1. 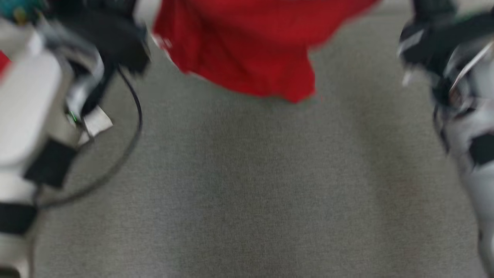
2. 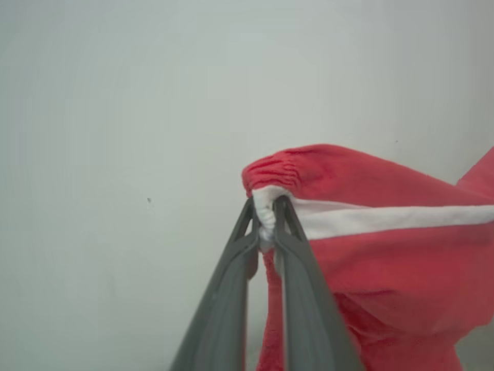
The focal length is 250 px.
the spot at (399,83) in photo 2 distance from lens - 0.560 meters
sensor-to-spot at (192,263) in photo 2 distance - 0.431 meters
